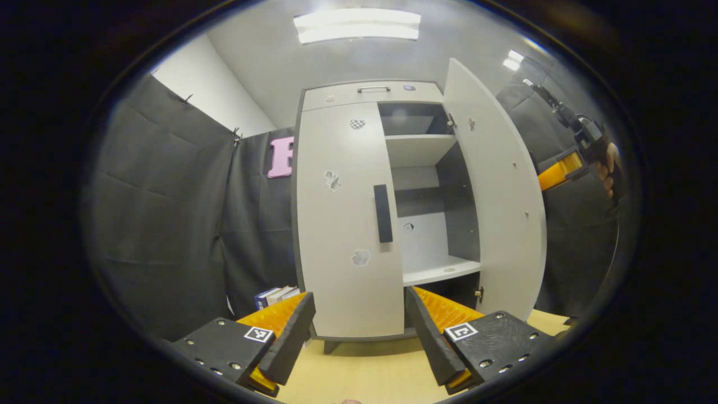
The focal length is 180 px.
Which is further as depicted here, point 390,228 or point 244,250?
point 244,250

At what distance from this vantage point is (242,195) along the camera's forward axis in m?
1.054

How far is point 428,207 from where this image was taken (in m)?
0.730

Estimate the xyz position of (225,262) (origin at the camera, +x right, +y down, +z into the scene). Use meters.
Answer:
(-0.883, 0.431, 0.909)

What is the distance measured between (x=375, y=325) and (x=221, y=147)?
1.518 m

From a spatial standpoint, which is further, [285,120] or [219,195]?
[285,120]

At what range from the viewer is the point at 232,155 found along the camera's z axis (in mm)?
1108

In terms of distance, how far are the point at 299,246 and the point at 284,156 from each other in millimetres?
957

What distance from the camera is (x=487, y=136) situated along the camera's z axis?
33.2cm

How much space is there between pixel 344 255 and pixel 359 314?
8.12 inches

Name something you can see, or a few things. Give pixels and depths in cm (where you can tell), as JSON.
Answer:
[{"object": "double-door shoe cabinet", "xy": [370, 92], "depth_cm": 53.3}, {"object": "pale wooden floor", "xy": [364, 370]}]

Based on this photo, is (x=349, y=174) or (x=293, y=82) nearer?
(x=349, y=174)

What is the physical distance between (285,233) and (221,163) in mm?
775

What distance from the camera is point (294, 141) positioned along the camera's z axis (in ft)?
1.687

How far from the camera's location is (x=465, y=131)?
1.388ft

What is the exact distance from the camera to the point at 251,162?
1.134 metres

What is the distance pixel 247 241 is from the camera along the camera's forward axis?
99.1 cm

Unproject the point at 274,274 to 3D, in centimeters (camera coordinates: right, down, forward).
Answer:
(-53.5, 50.2, 99.4)
